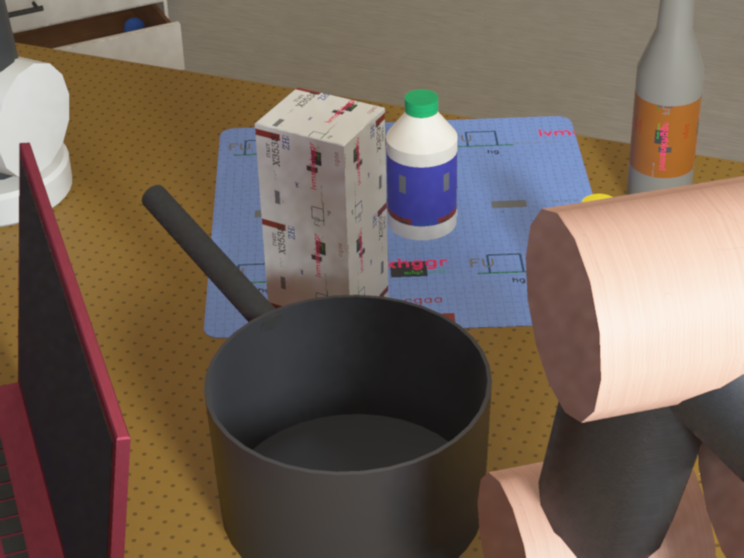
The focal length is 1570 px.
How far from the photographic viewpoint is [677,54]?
138.2 centimetres

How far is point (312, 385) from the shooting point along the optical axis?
1212mm

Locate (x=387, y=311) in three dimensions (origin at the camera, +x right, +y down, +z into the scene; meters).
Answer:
(0.012, 0.025, 1.175)

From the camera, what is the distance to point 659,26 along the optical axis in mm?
1384

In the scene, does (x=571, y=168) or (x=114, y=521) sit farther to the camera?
(x=571, y=168)

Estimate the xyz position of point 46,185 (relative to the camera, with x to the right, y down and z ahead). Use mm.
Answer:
(-306, -88, 1478)

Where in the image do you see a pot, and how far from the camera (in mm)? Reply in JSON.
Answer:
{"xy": [339, 418], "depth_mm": 1230}

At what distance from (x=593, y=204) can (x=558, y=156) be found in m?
0.84

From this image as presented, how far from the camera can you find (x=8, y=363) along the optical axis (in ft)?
4.28

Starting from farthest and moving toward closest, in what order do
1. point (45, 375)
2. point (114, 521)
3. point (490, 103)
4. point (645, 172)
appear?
point (490, 103) → point (645, 172) → point (45, 375) → point (114, 521)

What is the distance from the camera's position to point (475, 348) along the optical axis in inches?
44.15

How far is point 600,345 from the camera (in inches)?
26.92

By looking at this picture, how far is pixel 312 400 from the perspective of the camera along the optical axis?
4.002 feet

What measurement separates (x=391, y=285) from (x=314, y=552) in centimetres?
37.4

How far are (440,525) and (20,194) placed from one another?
0.40 m

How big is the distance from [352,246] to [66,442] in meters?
0.30

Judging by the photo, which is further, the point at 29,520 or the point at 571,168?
the point at 571,168

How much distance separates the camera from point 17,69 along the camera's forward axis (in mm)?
1426
